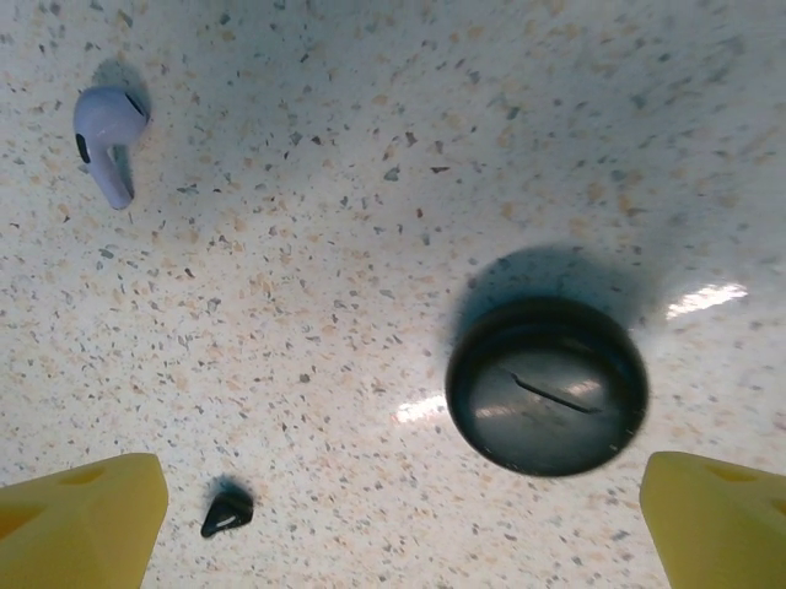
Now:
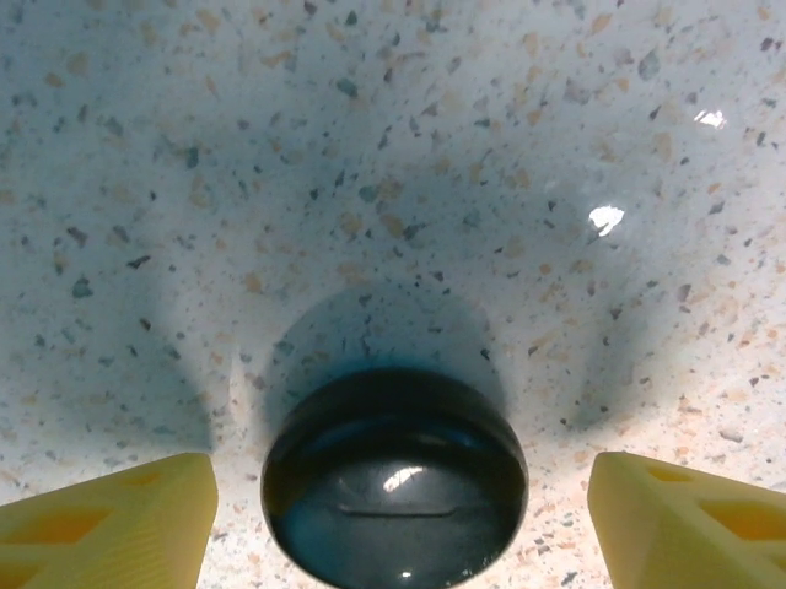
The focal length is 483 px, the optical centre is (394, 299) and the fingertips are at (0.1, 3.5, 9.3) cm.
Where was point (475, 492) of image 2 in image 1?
[613, 402]
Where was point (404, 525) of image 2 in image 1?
[556, 407]
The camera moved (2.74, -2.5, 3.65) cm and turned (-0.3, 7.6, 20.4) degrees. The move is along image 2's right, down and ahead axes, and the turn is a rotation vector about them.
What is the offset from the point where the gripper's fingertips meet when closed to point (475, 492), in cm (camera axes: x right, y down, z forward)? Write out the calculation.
In image 1: (613, 402)
Lens distortion: small
Without the rotation = (613, 402) rotated by (0.3, -7.6, -20.4) degrees = (561, 327)
Disparity in y = 327 - 492 = -165 px
Pixels from centre = 327 - 299 = 28 px
Depth = (focal length * move down - pixels from centre * move ahead) / disparity = (483 * (-2.5) - 28 * 3.65) / (-165) = (-1207.5 - 102.2) / (-165) = -1309.7 / (-165) = 7.9 cm
Right of the camera = (x - centre x) * depth / focal length = (475 - 394) * 7.9 / 483 = 1.3 cm
Down from the camera = (y - centre y) * depth / focal length = (492 - 299) * 7.9 / 483 = 3.2 cm
From the fingertips = (right, down, depth) - fingertips = (1.3, 3.2, 7.9) - (0.1, 3.5, 9.3) = (1.2, -0.3, -1.4) cm
Between the fingers? yes
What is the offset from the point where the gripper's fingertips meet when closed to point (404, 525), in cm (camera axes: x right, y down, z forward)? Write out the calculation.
In image 1: (556, 407)
Lens distortion: small
Without the rotation = (556, 407) rotated by (0.3, -7.6, -20.4) degrees = (514, 351)
Disparity in y = 351 - 525 = -174 px
Pixels from centre = 351 - 299 = 52 px
Depth = (focal length * move down - pixels from centre * move ahead) / disparity = (483 * (-2.5) - 52 * 3.65) / (-174) = (-1207.5 - 189.8) / (-174) = -1397.3 / (-174) = 8.0 cm
Right of the camera = (x - centre x) * depth / focal length = (404 - 394) * 8.0 / 483 = 0.2 cm
Down from the camera = (y - centre y) * depth / focal length = (525 - 299) * 8.0 / 483 = 3.7 cm
From the fingertips = (right, down, depth) - fingertips = (0.2, 3.7, 8.0) - (0.1, 3.5, 9.3) = (0.1, 0.2, -1.3) cm
Between the fingers? yes
